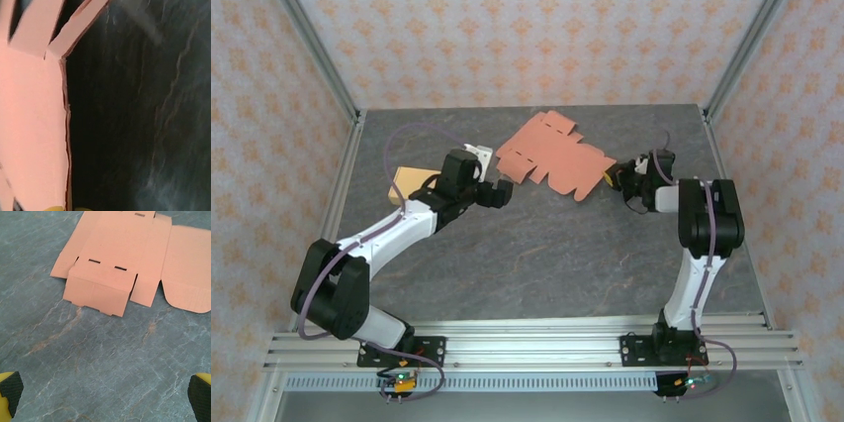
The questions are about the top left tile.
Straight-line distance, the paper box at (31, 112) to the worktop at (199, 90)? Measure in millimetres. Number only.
132
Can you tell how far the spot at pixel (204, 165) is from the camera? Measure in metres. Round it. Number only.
0.09
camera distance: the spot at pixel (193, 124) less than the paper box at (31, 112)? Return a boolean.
True
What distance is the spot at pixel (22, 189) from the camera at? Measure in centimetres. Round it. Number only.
24
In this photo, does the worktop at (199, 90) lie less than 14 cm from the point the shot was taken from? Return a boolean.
True
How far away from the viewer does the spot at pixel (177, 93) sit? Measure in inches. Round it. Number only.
4
